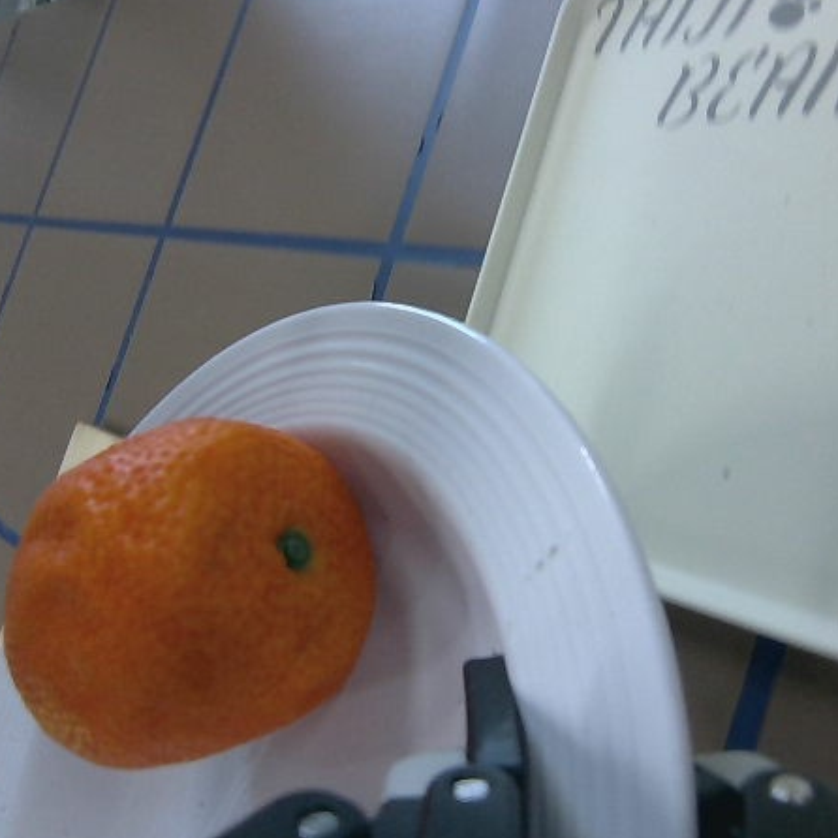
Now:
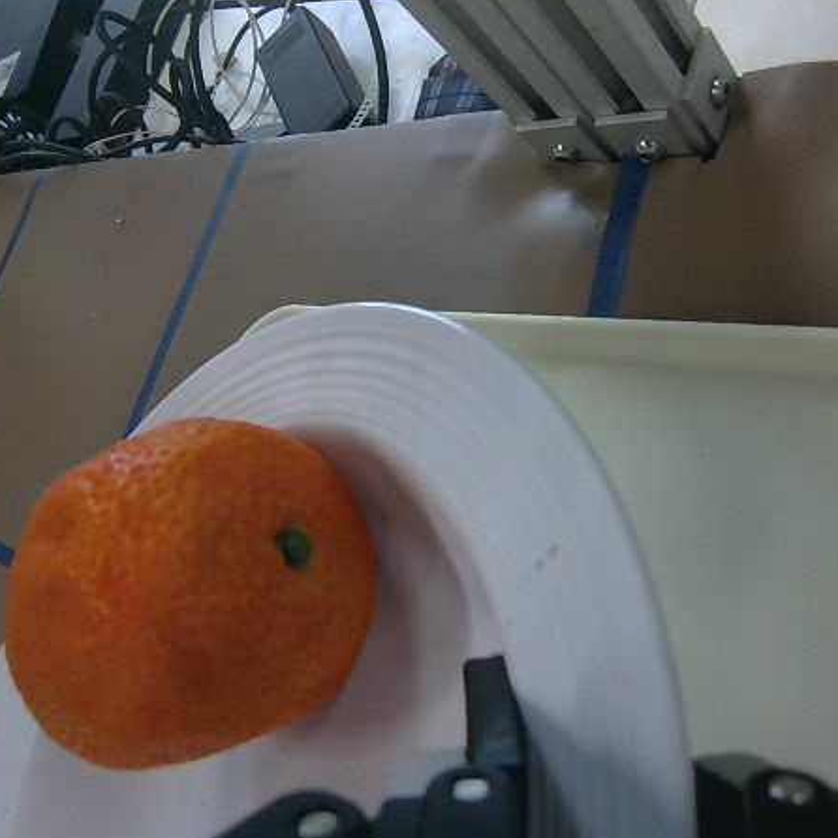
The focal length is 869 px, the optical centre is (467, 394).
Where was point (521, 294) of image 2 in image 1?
out of view
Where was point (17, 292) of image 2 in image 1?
[266, 34]
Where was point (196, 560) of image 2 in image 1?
moved
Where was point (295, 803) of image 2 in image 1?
on the gripper
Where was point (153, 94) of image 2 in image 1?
out of view
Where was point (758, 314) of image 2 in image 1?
out of view
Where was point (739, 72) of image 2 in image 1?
out of view
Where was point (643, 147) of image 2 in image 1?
out of view
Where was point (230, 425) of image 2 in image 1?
moved
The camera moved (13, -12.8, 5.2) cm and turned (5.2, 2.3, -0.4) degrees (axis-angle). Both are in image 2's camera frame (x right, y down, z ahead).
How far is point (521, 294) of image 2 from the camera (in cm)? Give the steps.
Match in image 1: out of view, so can't triangulate
Depth ≈ 29.6 cm
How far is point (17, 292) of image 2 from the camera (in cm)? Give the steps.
Match in image 1: (266, 34)
Lens distortion: small
With the camera's turn undone = (266, 34) rotated by (-5.2, -2.3, 0.4) degrees = (238, 119)
Disparity in x = 238 − 17 = 221 px
Pixels from centre = 238 − 467 = -229 px
Depth = (focal length × move right − pixels from centre × move ahead) ÷ disparity = (869 × 13 − (-229) × 5.2) ÷ 221 = (11297 − (-1190.8)) ÷ 221 = 12487.8 ÷ 221 = 56.5 cm
